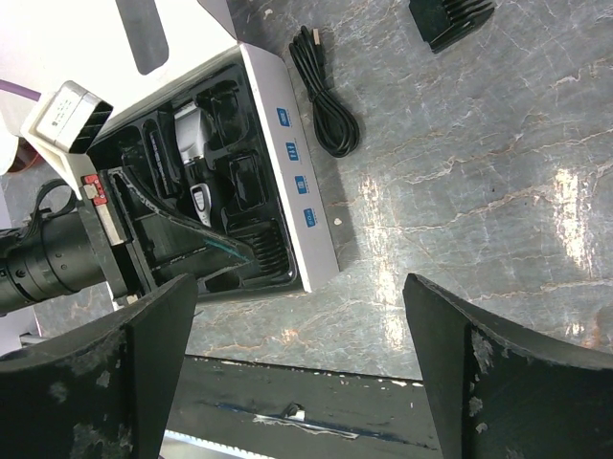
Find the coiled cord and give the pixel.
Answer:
(326, 96)

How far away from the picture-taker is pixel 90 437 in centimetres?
7.5

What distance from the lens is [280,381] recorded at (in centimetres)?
41.2

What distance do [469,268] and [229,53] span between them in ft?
0.853

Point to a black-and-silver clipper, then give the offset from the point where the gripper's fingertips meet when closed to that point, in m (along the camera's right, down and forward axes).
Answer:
[192,153], offset (-0.105, -0.093, 0.204)

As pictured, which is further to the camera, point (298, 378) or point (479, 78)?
point (298, 378)

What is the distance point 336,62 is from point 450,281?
0.208 metres

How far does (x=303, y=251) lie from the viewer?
302 mm

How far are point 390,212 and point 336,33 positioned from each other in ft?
0.520

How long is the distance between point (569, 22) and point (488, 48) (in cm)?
4.7

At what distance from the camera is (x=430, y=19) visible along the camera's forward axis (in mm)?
270

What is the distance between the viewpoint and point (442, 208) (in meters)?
0.299

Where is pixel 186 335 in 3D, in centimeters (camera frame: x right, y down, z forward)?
(-4.3, 3.8, 13.7)

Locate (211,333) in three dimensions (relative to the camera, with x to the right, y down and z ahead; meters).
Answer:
(-0.114, 0.126, 0.455)

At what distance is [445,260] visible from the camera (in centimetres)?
30.4

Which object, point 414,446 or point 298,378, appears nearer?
point 414,446

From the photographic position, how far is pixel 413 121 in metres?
0.298

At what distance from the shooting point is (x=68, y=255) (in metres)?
0.252
